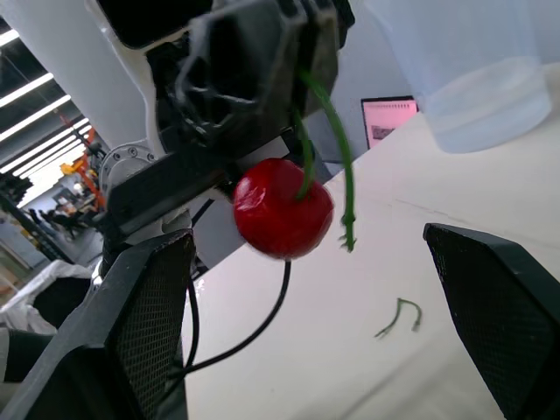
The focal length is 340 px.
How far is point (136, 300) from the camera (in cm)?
6.4
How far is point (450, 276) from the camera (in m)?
0.09
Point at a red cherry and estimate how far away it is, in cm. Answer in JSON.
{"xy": [284, 227], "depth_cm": 8.4}
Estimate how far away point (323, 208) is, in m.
0.09
